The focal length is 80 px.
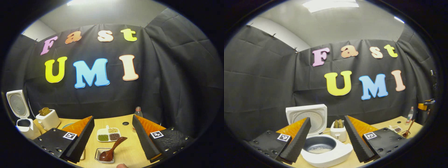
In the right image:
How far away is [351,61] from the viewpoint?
0.990 meters

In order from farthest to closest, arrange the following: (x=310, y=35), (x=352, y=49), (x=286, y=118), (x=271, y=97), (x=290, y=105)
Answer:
(x=310, y=35) → (x=352, y=49) → (x=290, y=105) → (x=286, y=118) → (x=271, y=97)

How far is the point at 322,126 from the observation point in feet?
1.574

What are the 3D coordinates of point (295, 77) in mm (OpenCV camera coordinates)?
(-673, -121, 1104)

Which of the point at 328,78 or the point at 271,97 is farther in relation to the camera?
the point at 328,78

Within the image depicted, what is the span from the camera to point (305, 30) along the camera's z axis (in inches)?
71.29

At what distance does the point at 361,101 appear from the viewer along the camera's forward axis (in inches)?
33.07

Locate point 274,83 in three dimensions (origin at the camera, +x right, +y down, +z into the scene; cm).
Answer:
(-73.1, -1.2, 67.6)

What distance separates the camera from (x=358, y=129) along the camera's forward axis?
90 mm

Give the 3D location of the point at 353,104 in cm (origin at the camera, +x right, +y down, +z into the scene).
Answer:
(21.5, 28.1, 84.9)

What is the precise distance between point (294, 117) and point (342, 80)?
74.5 centimetres

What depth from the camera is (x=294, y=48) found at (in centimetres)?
123.8

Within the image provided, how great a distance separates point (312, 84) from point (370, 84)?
768mm

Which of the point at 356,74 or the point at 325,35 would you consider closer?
the point at 356,74

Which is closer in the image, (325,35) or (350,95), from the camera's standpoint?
(350,95)

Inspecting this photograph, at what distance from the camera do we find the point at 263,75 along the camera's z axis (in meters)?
0.514

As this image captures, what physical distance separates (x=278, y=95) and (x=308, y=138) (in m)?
0.682

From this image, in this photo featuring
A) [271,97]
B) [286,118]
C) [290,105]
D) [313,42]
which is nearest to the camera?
[271,97]

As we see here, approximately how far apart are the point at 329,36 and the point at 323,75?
2275 millimetres

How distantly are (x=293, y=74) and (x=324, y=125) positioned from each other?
38.58 inches

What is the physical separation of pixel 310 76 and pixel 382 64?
1076 mm

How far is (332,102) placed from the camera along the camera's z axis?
897mm

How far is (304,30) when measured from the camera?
181.3cm
